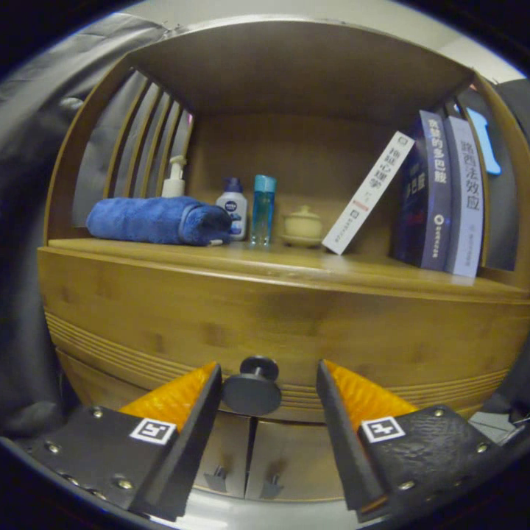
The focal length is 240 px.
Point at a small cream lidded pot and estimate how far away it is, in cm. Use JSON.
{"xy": [302, 226], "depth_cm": 39.2}
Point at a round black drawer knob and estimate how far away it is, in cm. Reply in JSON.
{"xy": [252, 386], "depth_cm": 12.1}
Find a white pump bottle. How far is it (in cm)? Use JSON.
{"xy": [174, 178], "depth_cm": 41.4}
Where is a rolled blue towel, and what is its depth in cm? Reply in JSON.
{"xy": [157, 220], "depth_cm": 23.0}
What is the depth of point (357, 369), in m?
0.159
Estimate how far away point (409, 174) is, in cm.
32.1
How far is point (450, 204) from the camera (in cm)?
23.3
